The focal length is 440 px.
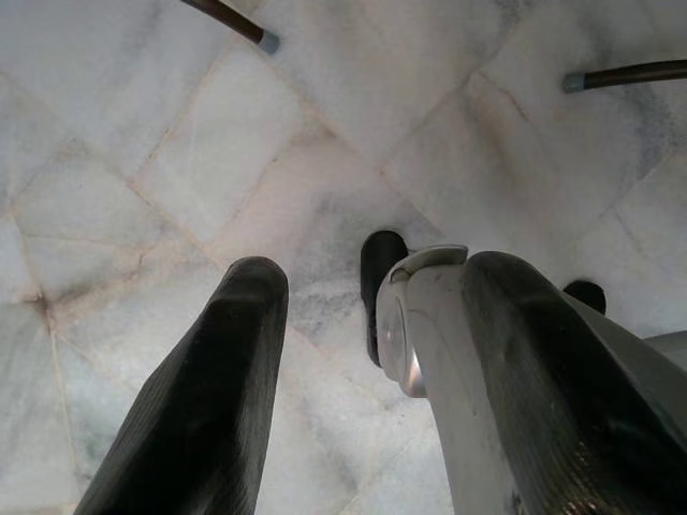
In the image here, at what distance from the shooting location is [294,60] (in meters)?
0.62

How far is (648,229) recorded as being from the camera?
63.3cm

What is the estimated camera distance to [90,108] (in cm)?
62.2

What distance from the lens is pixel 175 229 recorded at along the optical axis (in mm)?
634

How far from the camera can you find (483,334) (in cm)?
9.2

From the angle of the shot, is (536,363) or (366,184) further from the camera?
(366,184)

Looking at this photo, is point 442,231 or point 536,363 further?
point 442,231

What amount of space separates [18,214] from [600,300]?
0.86 m

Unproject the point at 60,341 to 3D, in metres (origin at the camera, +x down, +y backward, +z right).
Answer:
(0.128, -0.651, -0.427)

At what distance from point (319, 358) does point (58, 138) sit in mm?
492

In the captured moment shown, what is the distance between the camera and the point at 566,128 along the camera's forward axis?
0.62 m

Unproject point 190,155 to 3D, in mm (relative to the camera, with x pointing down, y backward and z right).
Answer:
(-145, -624, -223)

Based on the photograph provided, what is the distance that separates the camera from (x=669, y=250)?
0.64 meters

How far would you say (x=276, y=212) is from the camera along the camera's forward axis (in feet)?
2.06

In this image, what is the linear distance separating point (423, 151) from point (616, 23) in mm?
320

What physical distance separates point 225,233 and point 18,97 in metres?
0.35

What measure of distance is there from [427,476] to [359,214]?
0.41 meters

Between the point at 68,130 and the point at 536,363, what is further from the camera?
the point at 68,130

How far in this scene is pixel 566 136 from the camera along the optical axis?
0.62m

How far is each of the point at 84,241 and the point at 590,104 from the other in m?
0.76

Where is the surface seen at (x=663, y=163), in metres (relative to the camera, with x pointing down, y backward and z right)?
(-0.134, -0.628, 0.458)
